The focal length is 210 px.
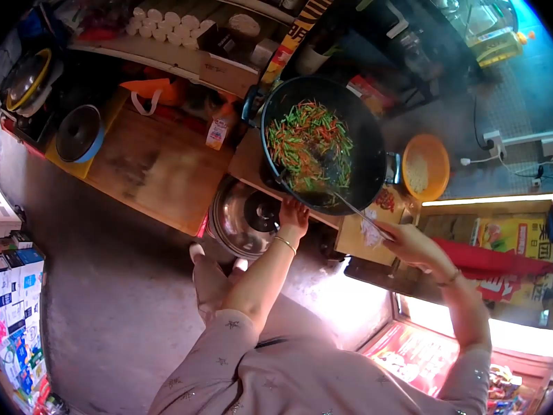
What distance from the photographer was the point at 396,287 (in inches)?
38.79

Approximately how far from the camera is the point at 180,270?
46.80 inches

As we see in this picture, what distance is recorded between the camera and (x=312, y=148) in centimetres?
60.7

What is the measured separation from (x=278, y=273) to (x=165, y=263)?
3.495 ft

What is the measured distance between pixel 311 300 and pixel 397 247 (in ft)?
4.294

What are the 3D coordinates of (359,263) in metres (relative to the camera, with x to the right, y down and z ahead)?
(0.602, 0.403, 1.424)

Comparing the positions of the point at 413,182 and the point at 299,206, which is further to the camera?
the point at 413,182

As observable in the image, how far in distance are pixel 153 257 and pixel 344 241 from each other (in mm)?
1097

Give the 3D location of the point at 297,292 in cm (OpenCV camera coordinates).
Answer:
(14.9, 61.7, 145.6)

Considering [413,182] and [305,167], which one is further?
[413,182]

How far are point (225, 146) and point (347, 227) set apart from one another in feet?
1.874

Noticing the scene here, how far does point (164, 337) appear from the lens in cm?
112.7

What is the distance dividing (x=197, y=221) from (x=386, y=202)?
0.751m

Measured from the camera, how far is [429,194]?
2.777 ft

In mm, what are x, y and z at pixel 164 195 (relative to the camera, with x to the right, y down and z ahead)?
(-420, -48, 721)

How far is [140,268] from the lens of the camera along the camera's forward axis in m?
1.116

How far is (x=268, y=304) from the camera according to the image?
34.7cm

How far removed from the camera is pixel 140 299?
3.615 feet

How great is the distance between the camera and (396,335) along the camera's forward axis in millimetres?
1526

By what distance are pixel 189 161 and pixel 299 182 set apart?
17.67 inches
